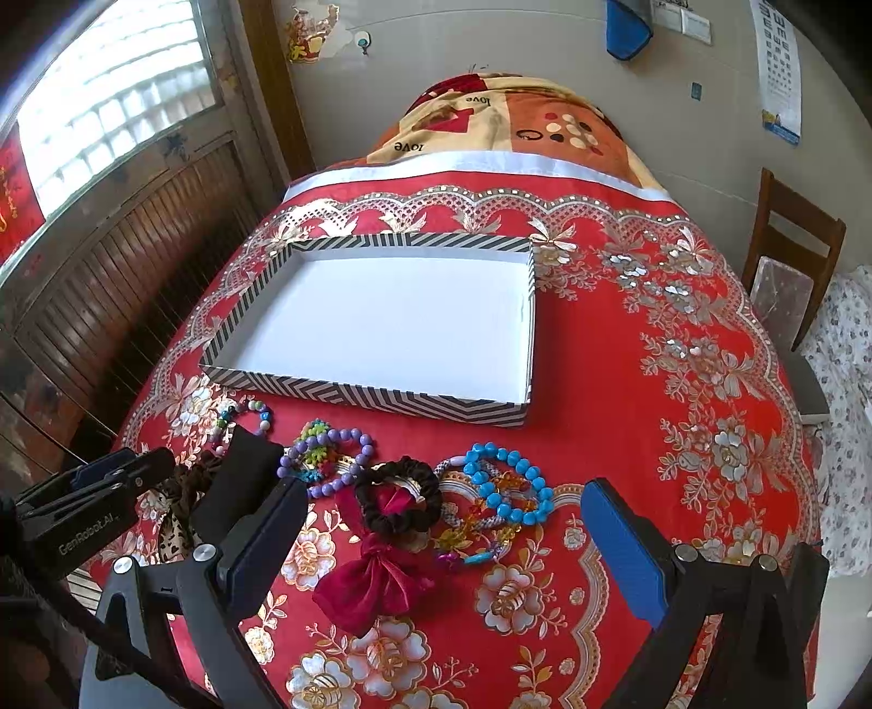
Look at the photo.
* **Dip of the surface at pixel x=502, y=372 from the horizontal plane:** 1°
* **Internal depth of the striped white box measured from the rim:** 4 centimetres
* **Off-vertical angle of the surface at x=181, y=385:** 90°
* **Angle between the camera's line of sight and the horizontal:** 49°
